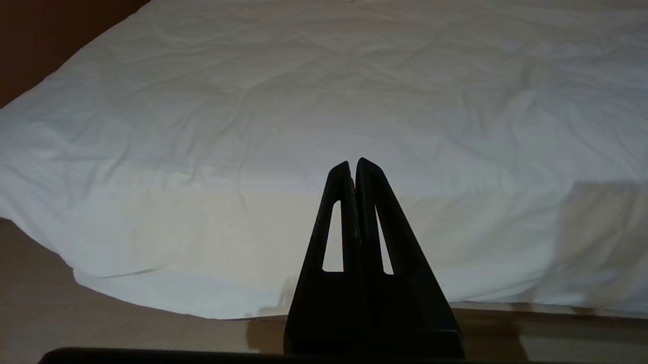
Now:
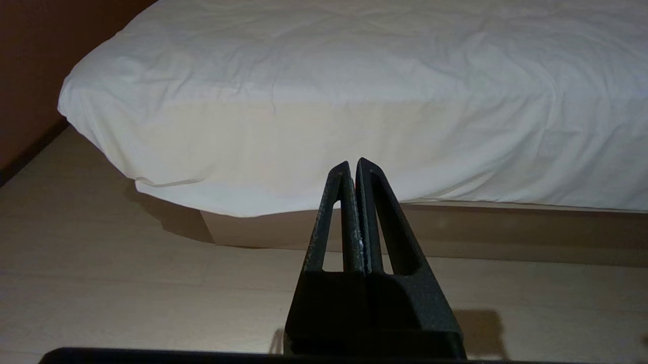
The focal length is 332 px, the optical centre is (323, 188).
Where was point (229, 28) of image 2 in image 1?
[189, 74]
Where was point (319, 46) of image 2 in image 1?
[306, 107]
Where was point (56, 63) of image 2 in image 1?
[16, 86]
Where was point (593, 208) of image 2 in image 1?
out of view
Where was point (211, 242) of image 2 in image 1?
hidden
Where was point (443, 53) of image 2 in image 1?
[477, 123]
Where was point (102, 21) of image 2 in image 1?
[72, 35]
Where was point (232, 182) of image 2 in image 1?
[194, 278]
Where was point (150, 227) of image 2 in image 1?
hidden
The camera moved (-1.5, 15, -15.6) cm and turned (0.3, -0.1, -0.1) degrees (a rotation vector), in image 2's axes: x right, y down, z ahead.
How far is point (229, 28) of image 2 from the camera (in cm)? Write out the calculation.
In image 1: (189, 74)
Lens distortion: small
Corrected for the turn = (189, 74) rotated by (-0.3, 0.1, 0.1) degrees = (190, 76)
Disparity in y = 76 - 28 = 48 px
Pixels from centre = 76 - 188 = -112 px
Depth = (focal length · move down - pixels from centre · move ahead) / disparity = (332 · 15 - (-112) · (-15.6)) / 48 = (4980 - 1747.2) / 48 = 3232.8 / 48 = 67.4 cm
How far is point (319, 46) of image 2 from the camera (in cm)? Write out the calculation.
In image 1: (306, 107)
Lens distortion: small
Corrected for the turn = (306, 107) rotated by (-0.3, 0.1, 0.1) degrees = (307, 109)
Disparity in y = 109 - 46 = 63 px
Pixels from centre = 109 - 188 = -79 px
Depth = (focal length · move down - pixels from centre · move ahead) / disparity = (332 · 15 - (-79) · (-15.6)) / 63 = (4980 - 1232.4) / 63 = 3747.6 / 63 = 59.5 cm
